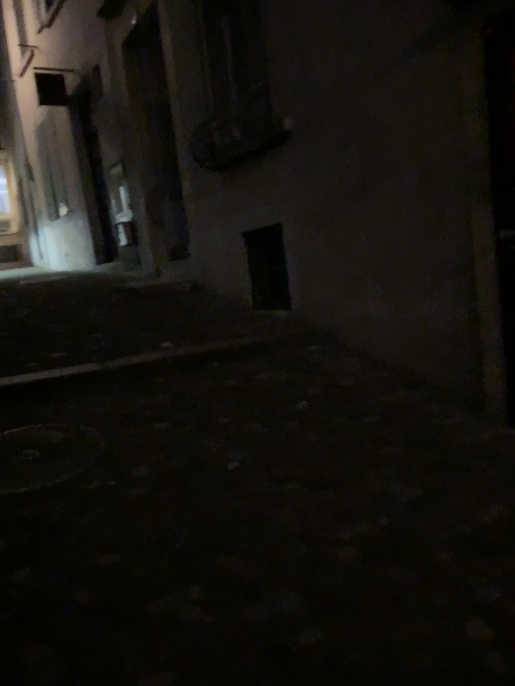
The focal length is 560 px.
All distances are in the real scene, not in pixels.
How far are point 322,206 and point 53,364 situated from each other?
2.20 m

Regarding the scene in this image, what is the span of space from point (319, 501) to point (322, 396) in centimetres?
107

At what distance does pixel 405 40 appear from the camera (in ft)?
10.2

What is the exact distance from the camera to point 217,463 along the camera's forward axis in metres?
2.59

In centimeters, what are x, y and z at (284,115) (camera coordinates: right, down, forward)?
(22, -171, 434)

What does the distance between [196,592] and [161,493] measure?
62 centimetres

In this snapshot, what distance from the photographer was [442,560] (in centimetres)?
196

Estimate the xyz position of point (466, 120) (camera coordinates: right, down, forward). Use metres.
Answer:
(1.05, -1.08, 2.81)

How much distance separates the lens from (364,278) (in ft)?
12.3

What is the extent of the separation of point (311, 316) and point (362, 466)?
206 centimetres

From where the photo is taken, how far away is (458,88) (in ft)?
9.25

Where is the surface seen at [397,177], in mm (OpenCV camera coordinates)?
(833, -941, 3316)

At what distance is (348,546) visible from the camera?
2021 mm

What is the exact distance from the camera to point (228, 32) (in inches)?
183

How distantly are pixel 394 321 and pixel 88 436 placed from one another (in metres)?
1.97

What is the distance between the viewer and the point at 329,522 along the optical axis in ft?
7.10

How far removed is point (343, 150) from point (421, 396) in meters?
1.72

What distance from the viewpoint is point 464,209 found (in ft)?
9.53
